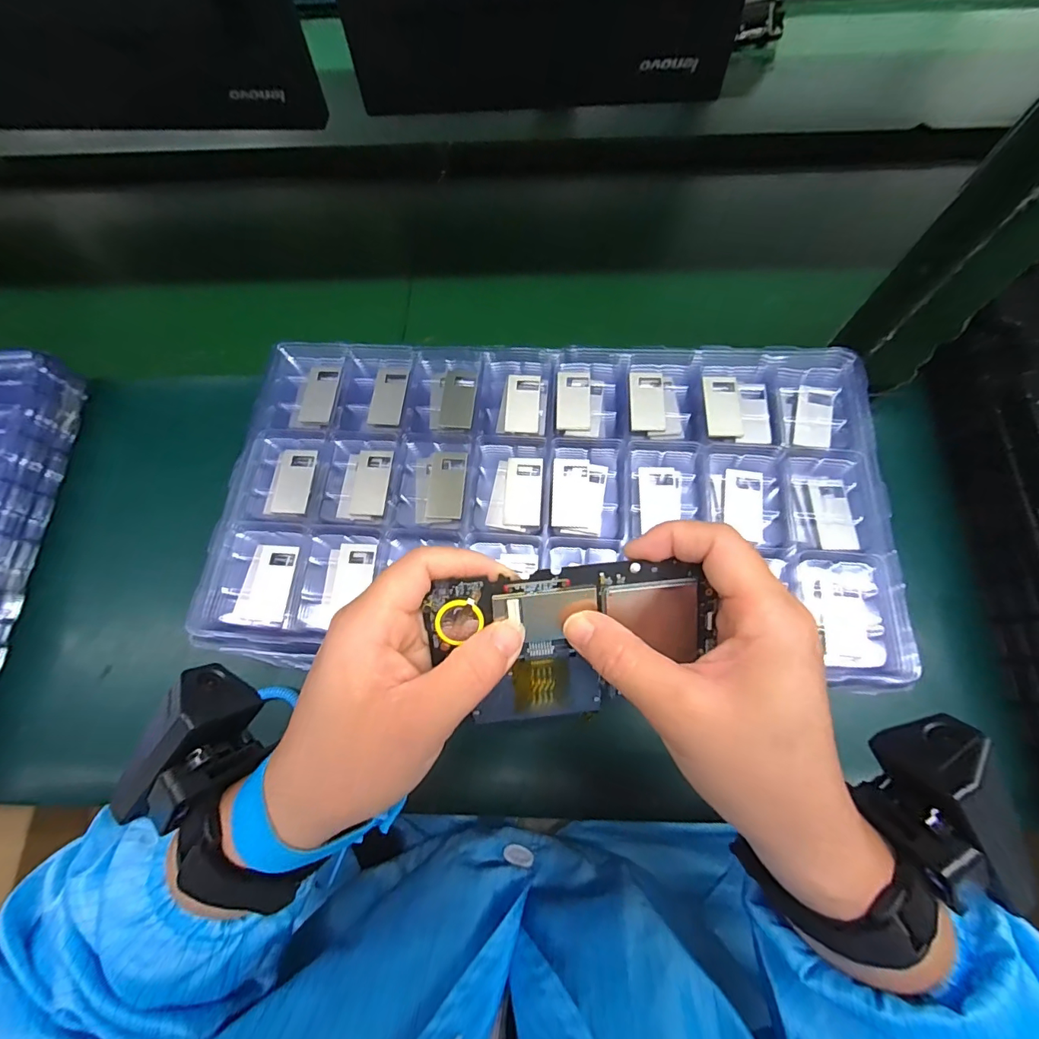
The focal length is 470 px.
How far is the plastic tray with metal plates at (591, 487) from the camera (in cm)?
28.3
